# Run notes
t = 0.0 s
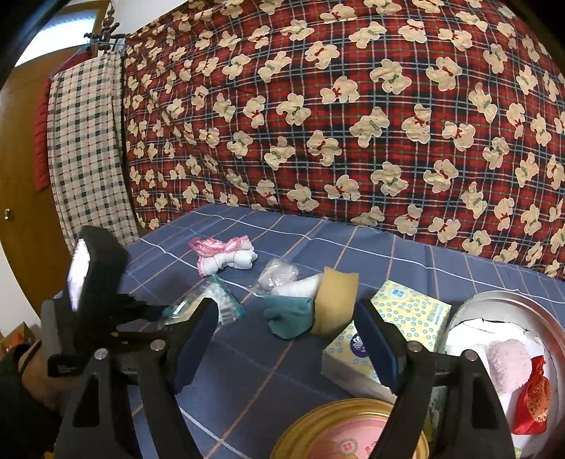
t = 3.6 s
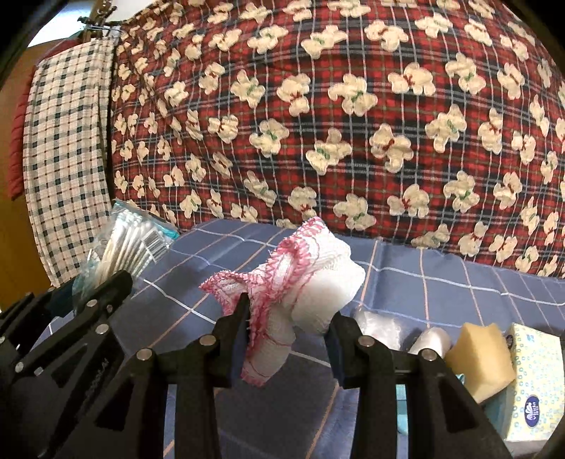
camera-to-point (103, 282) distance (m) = 0.10
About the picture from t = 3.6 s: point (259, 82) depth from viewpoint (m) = 0.31
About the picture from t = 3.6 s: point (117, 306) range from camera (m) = 0.10
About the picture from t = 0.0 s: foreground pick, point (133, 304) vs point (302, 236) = point (133, 304)
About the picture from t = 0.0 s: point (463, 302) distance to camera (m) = 0.25
